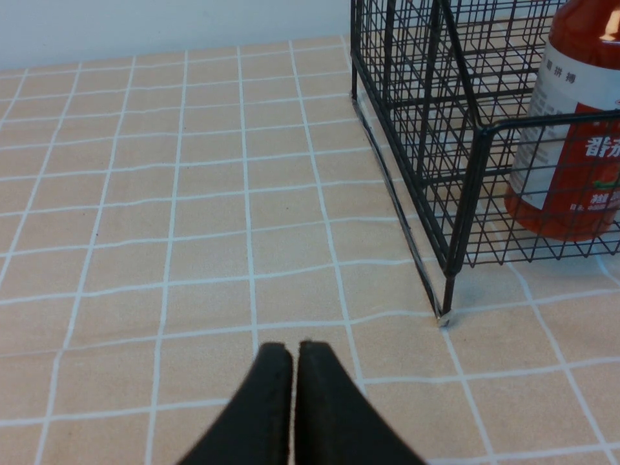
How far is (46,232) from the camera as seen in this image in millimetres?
356

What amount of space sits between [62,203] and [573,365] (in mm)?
313

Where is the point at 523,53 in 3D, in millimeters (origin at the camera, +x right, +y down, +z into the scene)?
(185, -155, 521)

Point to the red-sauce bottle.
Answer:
(590, 130)

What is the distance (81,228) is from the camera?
1.175 ft

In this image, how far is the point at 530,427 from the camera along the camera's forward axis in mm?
259

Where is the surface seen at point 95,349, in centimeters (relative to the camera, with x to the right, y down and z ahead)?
(-10.8, 5.9, 28.8)

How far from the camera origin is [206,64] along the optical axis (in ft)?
1.73

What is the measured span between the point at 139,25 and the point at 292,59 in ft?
0.46

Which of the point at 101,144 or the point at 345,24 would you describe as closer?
the point at 101,144

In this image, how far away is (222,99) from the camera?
0.48m

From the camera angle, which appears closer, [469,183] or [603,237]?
[469,183]

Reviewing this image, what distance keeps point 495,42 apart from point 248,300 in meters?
0.38

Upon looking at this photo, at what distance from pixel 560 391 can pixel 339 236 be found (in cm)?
14.4

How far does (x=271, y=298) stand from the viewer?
0.32 metres

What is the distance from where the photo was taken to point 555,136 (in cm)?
28.0

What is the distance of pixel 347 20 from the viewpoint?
55.8 cm

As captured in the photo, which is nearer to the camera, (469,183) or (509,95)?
(469,183)
